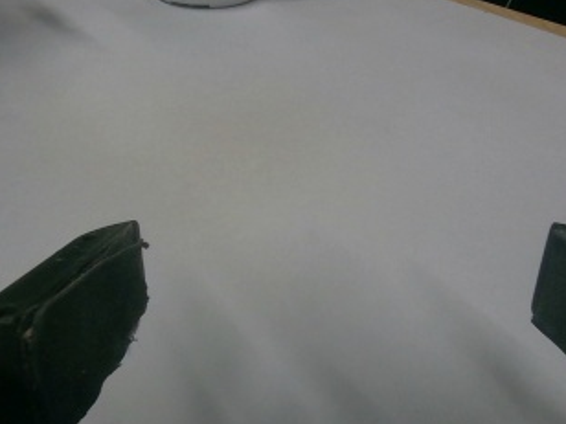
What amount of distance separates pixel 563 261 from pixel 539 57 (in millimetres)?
328

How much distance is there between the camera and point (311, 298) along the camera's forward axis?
6.25 inches

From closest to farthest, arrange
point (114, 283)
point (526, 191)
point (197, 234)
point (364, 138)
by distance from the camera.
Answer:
1. point (114, 283)
2. point (197, 234)
3. point (526, 191)
4. point (364, 138)

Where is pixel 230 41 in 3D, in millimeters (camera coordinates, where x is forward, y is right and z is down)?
(332, -43, -141)

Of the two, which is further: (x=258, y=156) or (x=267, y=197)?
(x=258, y=156)

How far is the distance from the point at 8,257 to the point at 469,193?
0.713 ft

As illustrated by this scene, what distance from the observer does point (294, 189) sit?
20.4cm

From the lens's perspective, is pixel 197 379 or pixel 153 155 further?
pixel 153 155

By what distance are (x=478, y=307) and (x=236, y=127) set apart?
0.16 metres

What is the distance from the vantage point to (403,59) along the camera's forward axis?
315mm

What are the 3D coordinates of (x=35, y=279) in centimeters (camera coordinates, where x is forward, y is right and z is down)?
(6.9, -4.2, 1.2)

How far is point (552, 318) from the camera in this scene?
0.247 feet

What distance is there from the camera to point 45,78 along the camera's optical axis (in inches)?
11.16

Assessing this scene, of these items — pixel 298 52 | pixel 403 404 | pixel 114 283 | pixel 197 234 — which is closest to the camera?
pixel 114 283

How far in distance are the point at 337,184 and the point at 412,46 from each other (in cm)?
19.4

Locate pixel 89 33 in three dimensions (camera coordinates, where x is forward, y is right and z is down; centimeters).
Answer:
(33.8, -16.1, -14.9)

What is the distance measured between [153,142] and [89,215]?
0.06 m

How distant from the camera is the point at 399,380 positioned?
13.5 cm

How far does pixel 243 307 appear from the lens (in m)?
0.16

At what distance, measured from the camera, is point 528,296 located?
15.9 cm

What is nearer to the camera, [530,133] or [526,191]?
[526,191]

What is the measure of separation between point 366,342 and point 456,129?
16.1 centimetres

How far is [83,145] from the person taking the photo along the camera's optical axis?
9.01 inches
